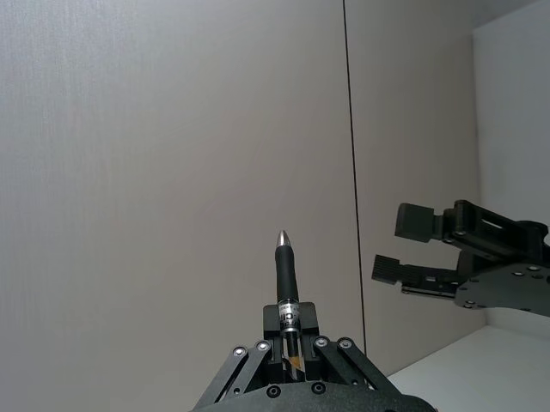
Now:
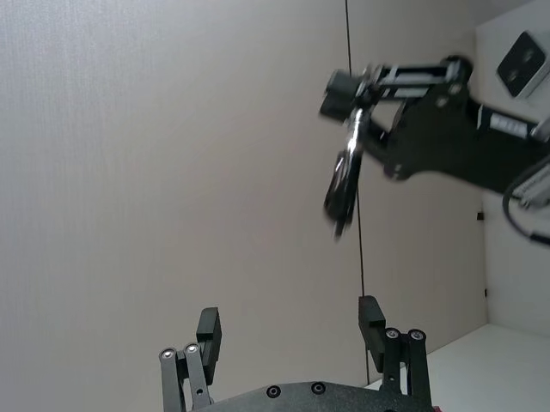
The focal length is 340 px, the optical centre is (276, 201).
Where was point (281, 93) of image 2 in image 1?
[280, 96]
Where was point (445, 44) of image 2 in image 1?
[443, 46]
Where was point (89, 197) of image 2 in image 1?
[88, 201]
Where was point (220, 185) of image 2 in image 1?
[219, 188]
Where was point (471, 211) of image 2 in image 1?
hidden
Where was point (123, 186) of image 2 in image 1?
[122, 190]
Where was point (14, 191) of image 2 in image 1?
[13, 195]
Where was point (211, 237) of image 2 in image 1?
[210, 240]
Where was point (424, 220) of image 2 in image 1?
hidden
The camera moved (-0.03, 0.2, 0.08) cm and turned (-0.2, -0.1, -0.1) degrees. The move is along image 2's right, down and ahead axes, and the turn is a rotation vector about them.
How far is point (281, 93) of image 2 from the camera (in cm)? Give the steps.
Match in image 1: (280, 96)
Lens distortion: small
With the camera's turn undone = (280, 96) rotated by (0.2, 0.1, 0.1) degrees = (281, 95)
Parallax in y = 95 - 93 = 2 px, too small to triangulate
Depth ≈ 47.3 cm
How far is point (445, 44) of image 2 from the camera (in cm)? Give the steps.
Match in image 1: (443, 46)
Lens distortion: small
With the camera's turn undone = (443, 46) rotated by (0.2, 0.1, 0.1) degrees = (444, 45)
Parallax in x = 444 - 445 = -1 px, too small to triangulate
Depth ≈ 70.6 cm
